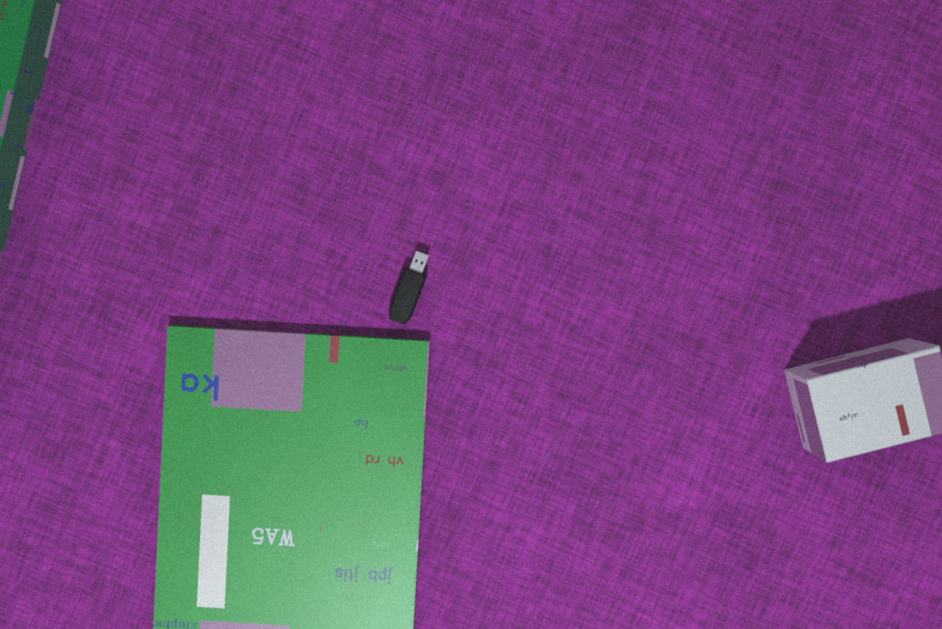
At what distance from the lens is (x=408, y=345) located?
87.4 centimetres

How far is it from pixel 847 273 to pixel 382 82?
0.991ft

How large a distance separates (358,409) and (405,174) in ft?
0.472

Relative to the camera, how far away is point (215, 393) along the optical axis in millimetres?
875

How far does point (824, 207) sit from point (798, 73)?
0.082 meters

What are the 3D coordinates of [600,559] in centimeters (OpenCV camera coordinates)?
(7.9, 14.9, 89.3)

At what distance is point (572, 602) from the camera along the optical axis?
35.21 inches

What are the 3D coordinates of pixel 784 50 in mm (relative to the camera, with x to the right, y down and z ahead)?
(187, -158, 876)

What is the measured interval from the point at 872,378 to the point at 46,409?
48.7 centimetres

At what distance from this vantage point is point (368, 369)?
2.870 feet

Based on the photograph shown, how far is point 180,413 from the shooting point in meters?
0.876

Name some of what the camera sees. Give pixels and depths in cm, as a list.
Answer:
- plug [408,289]: 87.1 cm

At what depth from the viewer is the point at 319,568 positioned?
0.881 meters

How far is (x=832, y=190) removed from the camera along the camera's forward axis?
0.881 meters

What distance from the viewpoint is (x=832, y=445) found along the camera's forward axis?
2.717 feet
